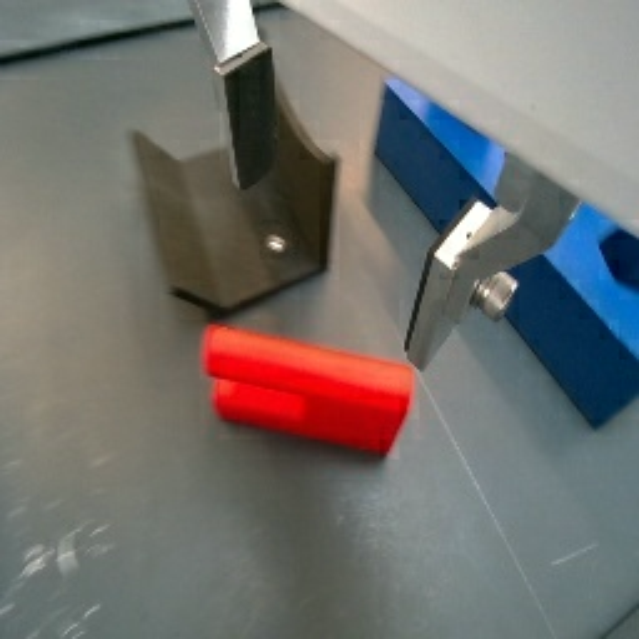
Operator: how far between the spot at pixel (x=268, y=557) and the spot at pixel (x=178, y=425)
1: 0.153 m 2: 0.076 m 3: 0.309 m
Robot: 2
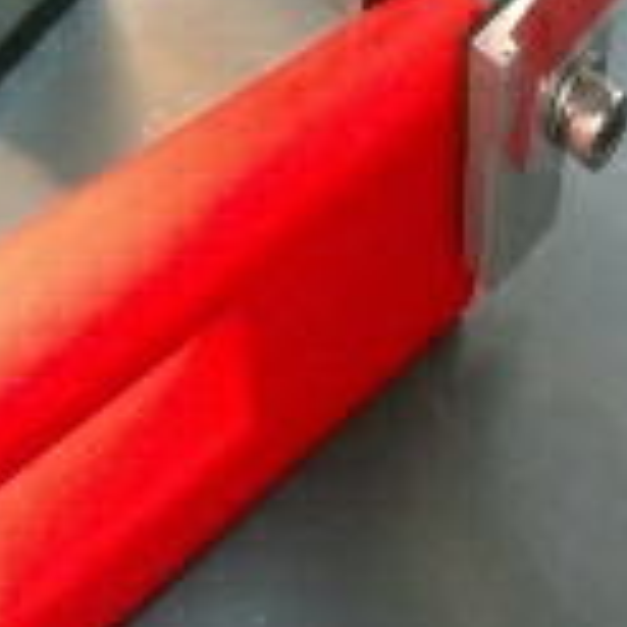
Operator: how far between the spot at pixel (x=318, y=461) and the spot at pixel (x=201, y=405)
1: 0.012 m 2: 0.043 m 3: 0.023 m 4: 0.081 m
Robot: 3
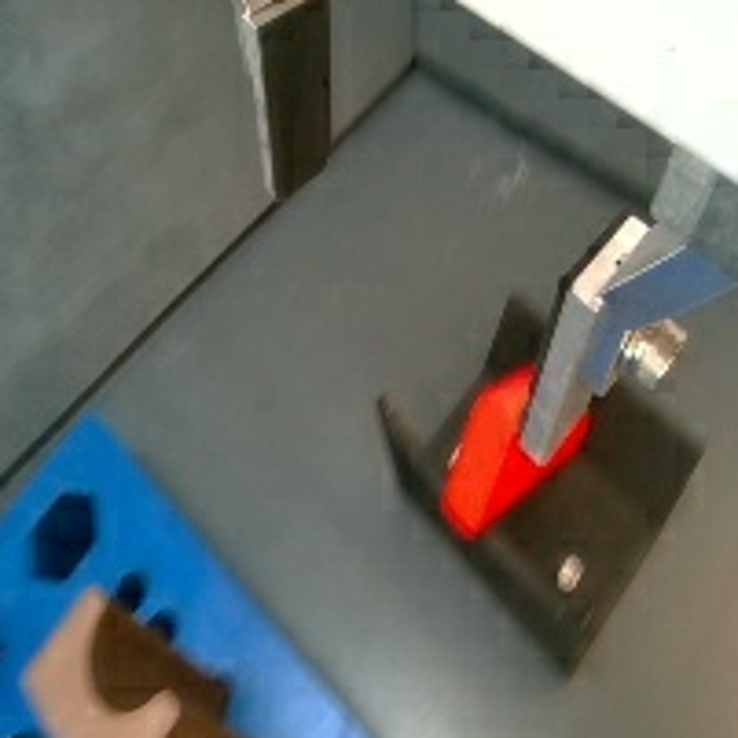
Operator: how far between the spot at pixel (x=695, y=574) and the spot at pixel (x=200, y=214)
1: 0.529 m 2: 0.755 m 3: 0.260 m 4: 0.371 m
Robot: 4
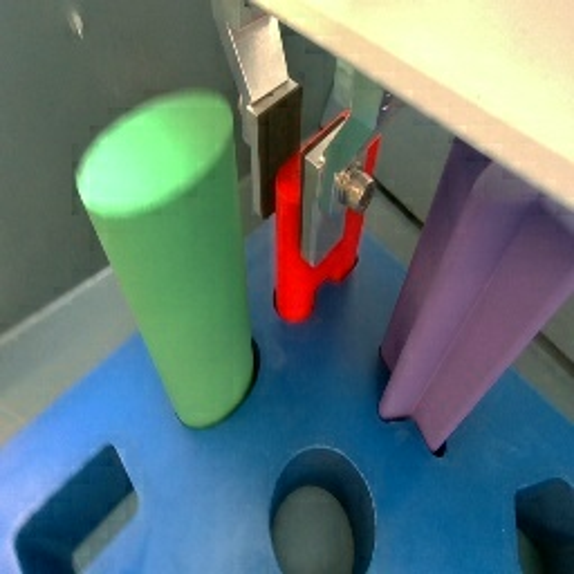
Operator: how far between the spot at pixel (x=140, y=270) and the spot at pixel (x=418, y=146)
1: 0.256 m 2: 0.507 m
Robot: 1
